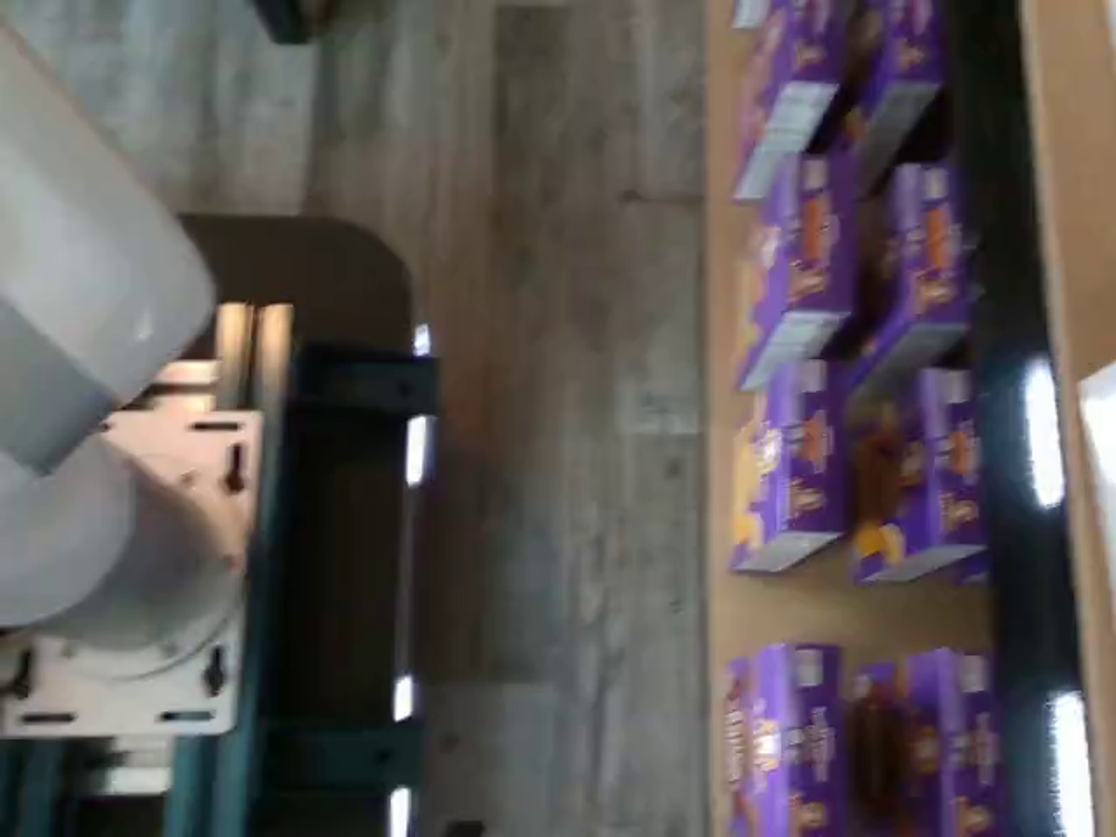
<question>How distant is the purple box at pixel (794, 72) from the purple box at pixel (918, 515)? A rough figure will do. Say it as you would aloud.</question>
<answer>three hundred eighty-nine millimetres</answer>
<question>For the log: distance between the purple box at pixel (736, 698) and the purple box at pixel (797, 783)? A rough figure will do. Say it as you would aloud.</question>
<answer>one hundred fifty-nine millimetres</answer>
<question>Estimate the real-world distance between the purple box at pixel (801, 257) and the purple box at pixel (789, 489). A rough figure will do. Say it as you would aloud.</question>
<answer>one hundred ninety-four millimetres</answer>
